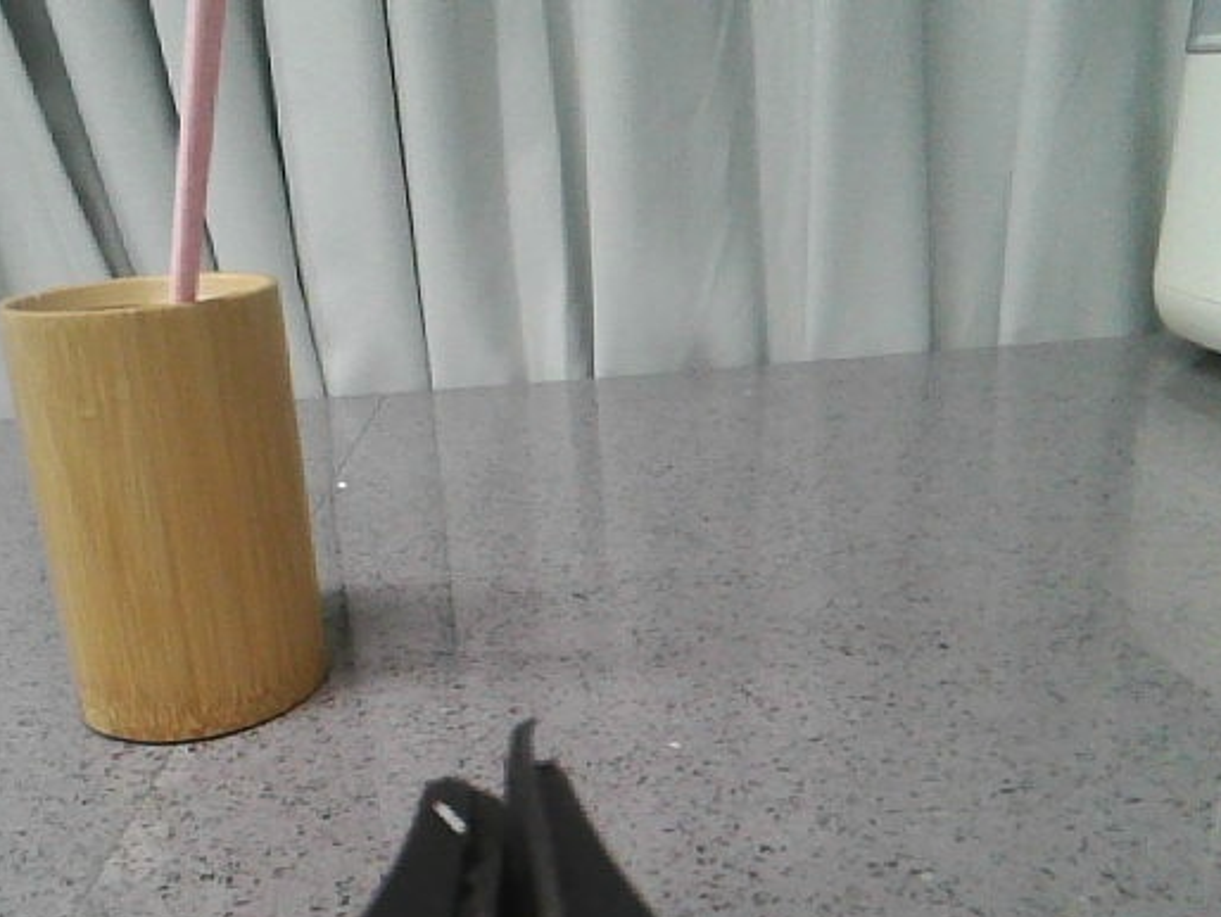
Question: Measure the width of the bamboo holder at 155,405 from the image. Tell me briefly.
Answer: Width-wise, the bamboo holder at 155,405 comes in at 3.0 inches.

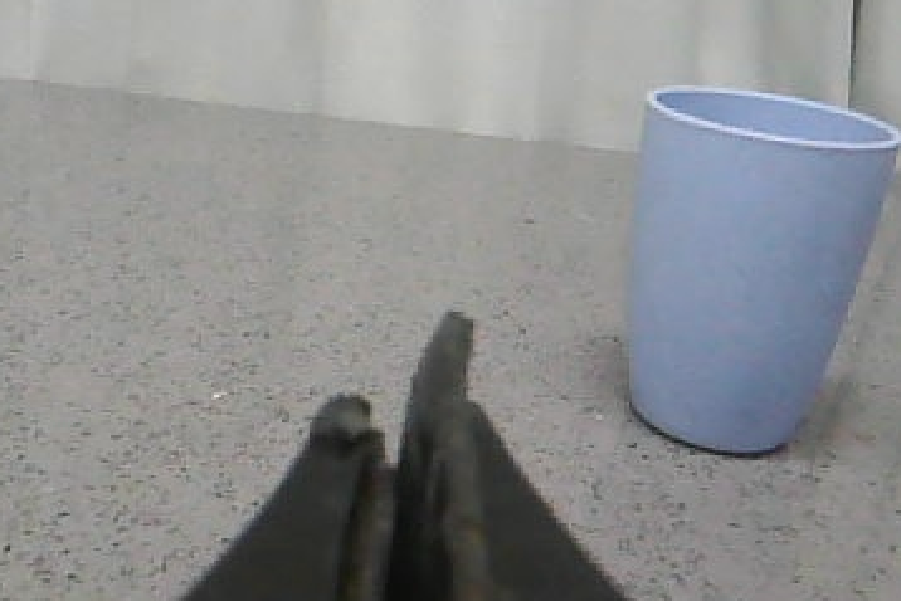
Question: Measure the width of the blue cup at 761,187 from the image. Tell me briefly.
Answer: Width-wise, the blue cup at 761,187 comes in at 2.7 inches.

